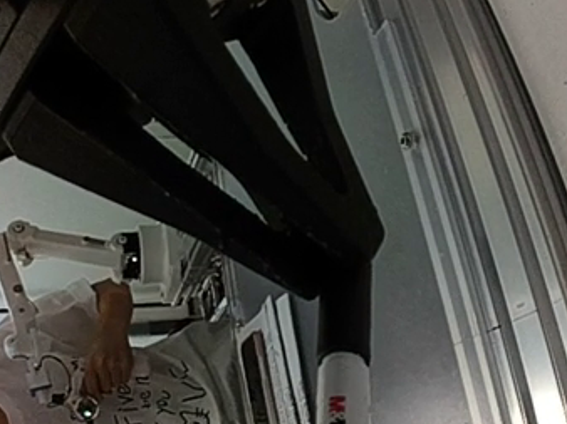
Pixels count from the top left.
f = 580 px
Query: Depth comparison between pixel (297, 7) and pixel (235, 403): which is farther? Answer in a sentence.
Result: Checking pixel (297, 7) against pixel (235, 403), the farther from the camera turns out to be pixel (235, 403).
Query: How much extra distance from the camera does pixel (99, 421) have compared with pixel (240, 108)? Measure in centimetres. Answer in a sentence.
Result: Pixel (99, 421) is more remote from the camera than pixel (240, 108) by 83.7 cm.
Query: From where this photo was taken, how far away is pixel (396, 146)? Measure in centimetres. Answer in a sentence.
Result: From the viewpoint of this photo, pixel (396, 146) is 36.0 cm away.
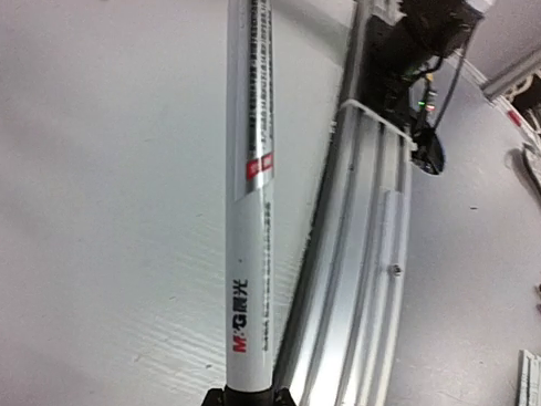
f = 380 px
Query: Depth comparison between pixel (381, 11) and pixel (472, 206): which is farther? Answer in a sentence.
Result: Checking pixel (381, 11) against pixel (472, 206), the farther from the camera turns out to be pixel (381, 11).
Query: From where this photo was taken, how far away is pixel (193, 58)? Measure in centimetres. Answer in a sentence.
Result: From the viewpoint of this photo, pixel (193, 58) is 32.4 cm away.
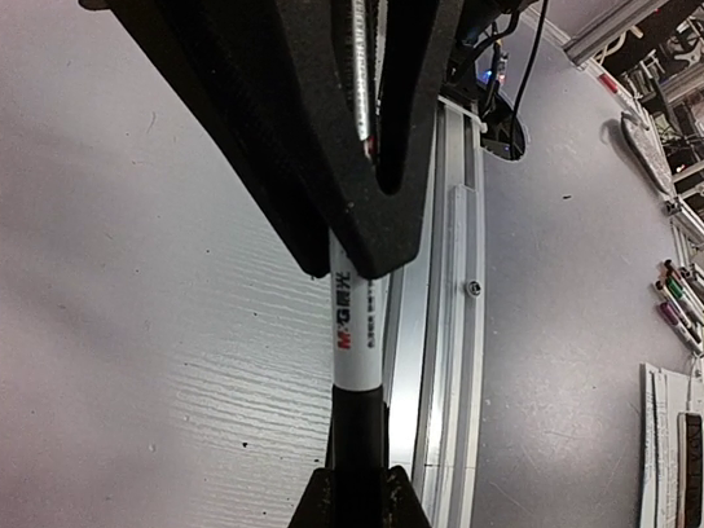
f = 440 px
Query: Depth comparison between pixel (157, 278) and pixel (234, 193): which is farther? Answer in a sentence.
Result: Checking pixel (157, 278) against pixel (234, 193), the farther from the camera turns out to be pixel (234, 193).
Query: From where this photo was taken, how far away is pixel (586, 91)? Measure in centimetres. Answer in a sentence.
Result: From the viewpoint of this photo, pixel (586, 91) is 56.2 cm away.
